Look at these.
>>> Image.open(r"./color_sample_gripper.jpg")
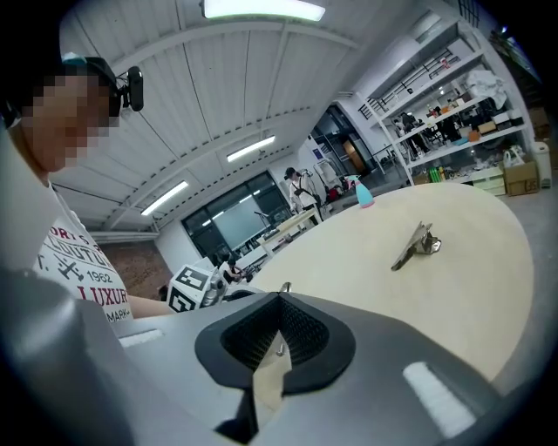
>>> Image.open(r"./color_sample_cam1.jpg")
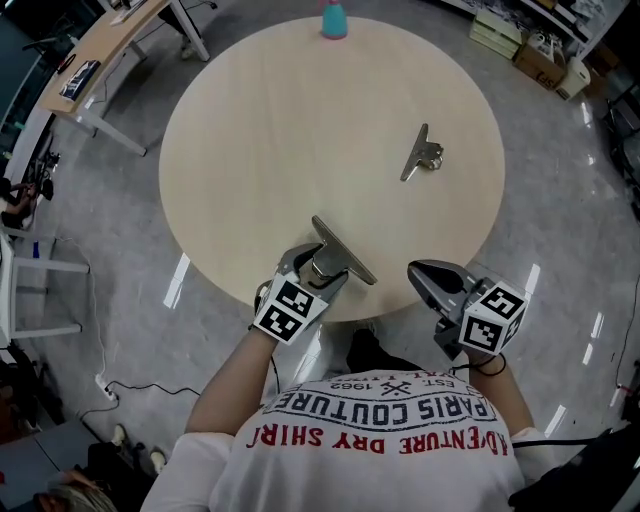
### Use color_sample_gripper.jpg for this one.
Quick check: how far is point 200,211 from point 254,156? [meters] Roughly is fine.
2.4 meters.

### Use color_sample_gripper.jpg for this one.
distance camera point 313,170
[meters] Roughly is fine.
4.3 meters.

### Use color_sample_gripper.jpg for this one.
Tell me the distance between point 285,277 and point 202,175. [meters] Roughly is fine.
3.4 meters.

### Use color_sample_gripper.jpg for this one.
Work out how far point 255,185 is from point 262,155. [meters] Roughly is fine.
1.0 meters.

